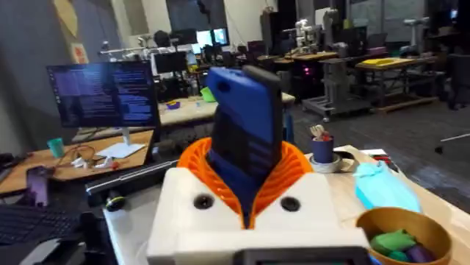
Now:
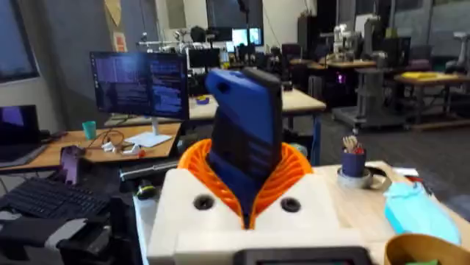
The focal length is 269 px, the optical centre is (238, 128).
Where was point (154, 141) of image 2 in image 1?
[127, 151]
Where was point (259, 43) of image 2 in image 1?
[225, 42]
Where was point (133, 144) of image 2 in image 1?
[105, 157]
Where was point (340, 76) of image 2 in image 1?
[306, 69]
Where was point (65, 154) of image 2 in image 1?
[31, 176]
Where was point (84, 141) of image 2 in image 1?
[51, 160]
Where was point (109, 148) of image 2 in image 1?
[80, 164]
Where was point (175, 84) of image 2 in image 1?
[142, 91]
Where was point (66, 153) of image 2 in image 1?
[32, 175]
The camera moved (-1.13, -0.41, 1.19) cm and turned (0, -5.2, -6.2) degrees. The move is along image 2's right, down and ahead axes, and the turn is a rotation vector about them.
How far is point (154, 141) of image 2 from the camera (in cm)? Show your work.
Same point in image 1: (127, 151)
Lens distortion: small
Corrected for the turn = (127, 151) rotated by (0, 5.2, 6.2) degrees = (153, 140)
Parallax in x = 153 − 154 = -1 px, too small to triangulate
Estimated depth ≈ 154.9 cm
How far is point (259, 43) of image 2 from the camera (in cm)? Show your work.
Same point in image 1: (225, 42)
Lens distortion: small
Corrected for the turn = (225, 42) rotated by (0, 5.2, 6.2) degrees = (259, 42)
Parallax in y = 42 − 43 = -1 px, too small to triangulate
Estimated depth ≈ 565.6 cm
